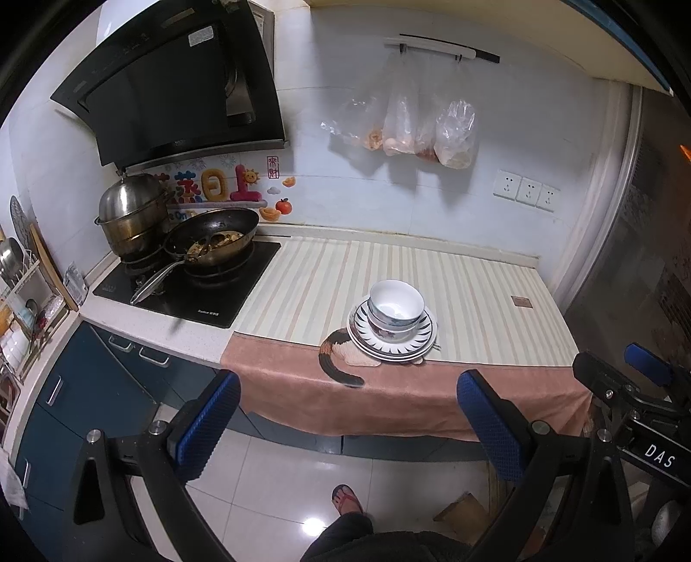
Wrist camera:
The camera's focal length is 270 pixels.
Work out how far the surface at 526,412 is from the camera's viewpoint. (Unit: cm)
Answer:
48.0 cm from the camera.
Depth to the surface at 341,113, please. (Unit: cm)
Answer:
The camera is 58.5 cm from the surface at 341,113.
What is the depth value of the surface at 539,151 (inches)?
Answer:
Estimated at 22.9 in.
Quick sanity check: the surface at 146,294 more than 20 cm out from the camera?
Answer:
yes
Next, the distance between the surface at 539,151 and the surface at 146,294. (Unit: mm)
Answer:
Around 1138 mm.
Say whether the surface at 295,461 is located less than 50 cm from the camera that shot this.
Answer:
no
